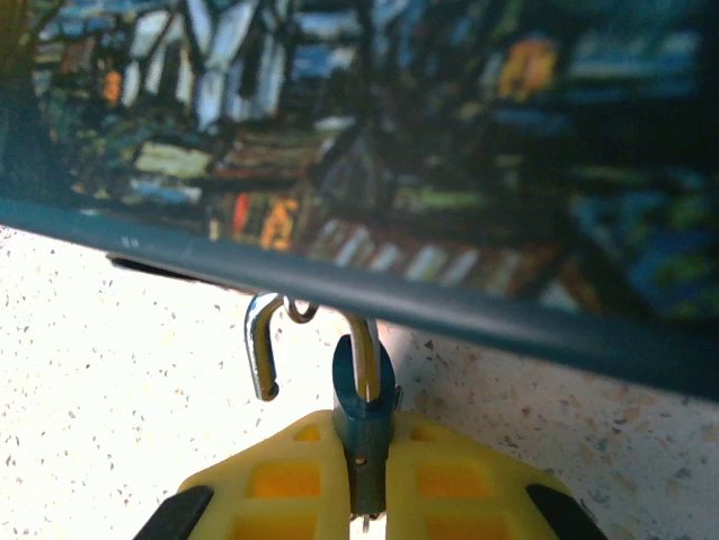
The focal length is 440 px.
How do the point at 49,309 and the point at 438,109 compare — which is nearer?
the point at 438,109

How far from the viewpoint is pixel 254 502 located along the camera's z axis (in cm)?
6.0

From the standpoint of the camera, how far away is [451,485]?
7.2cm

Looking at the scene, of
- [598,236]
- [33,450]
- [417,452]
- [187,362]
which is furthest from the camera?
[33,450]

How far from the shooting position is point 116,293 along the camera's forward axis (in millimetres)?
156

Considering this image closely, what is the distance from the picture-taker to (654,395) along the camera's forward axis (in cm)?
8.0

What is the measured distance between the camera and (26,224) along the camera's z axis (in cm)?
4.4

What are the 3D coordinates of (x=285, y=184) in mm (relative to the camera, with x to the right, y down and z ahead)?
(-6, -6, 33)

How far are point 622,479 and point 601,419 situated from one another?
0.036ft

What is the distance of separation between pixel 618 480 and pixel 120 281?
0.516ft

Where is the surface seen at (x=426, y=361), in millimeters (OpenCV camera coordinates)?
(15, 21, 101)

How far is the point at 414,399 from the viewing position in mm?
101

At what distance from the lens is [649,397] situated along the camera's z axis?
0.263ft

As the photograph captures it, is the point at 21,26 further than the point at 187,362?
No

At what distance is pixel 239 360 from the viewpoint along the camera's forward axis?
12.7 centimetres

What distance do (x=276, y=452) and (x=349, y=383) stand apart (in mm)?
17

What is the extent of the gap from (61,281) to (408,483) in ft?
0.554

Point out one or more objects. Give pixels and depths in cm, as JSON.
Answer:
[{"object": "single padlock", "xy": [362, 395], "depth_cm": 7.5}]
